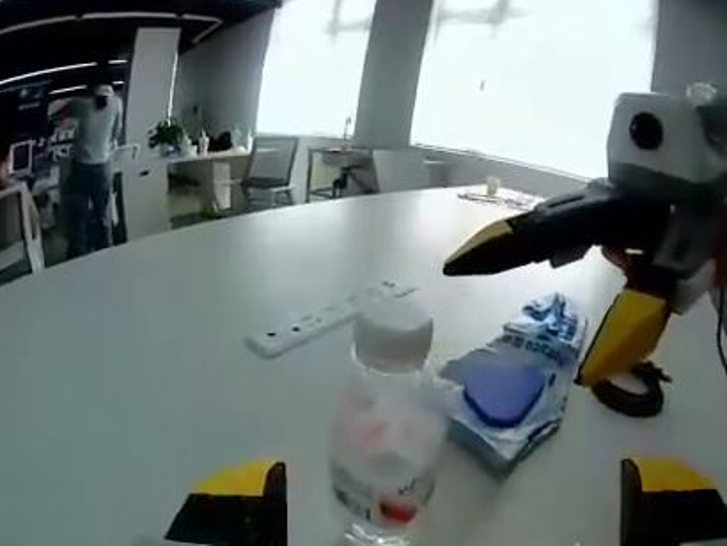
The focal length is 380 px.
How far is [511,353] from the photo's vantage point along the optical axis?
0.42 meters

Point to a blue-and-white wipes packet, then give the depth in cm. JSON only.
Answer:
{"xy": [509, 385], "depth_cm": 36.1}

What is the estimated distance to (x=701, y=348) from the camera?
0.44 meters

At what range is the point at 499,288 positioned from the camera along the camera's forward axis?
640mm

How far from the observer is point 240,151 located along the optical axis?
3.25 meters

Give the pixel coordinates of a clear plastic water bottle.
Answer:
(380, 438)

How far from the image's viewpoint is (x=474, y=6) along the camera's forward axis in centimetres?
238.1

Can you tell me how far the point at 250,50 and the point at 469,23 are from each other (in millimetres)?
3084

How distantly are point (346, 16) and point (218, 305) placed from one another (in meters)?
3.79

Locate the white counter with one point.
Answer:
(125, 394)

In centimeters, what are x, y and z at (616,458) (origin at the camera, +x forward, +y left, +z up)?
(26.1, -23.1, -17.7)

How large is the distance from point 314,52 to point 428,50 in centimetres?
146.0

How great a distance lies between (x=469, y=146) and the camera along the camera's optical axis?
8.934 feet

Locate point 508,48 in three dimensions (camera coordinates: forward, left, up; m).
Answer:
(2.303, -0.971, 1.730)

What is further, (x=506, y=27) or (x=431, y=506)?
(x=506, y=27)

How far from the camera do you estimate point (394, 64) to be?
2934mm

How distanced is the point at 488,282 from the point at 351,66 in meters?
3.35

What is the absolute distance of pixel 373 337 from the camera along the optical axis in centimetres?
14.3

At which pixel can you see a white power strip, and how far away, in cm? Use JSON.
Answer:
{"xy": [328, 318], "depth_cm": 50.9}

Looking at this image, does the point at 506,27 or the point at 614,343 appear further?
the point at 506,27

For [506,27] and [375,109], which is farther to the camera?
[375,109]
